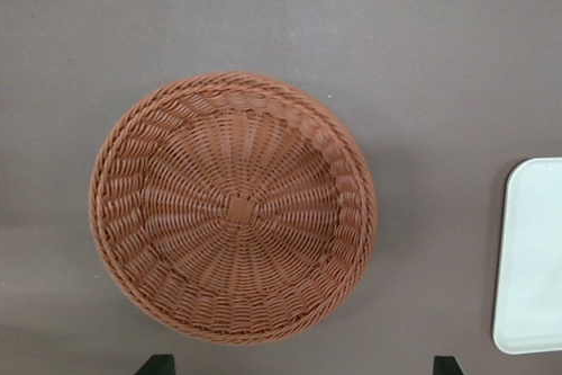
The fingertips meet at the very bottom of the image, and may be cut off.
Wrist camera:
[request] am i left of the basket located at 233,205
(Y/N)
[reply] N
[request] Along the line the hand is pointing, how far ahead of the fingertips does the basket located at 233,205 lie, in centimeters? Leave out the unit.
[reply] 32.8
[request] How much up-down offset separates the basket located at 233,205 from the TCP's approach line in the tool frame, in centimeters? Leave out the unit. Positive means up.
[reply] 1.7
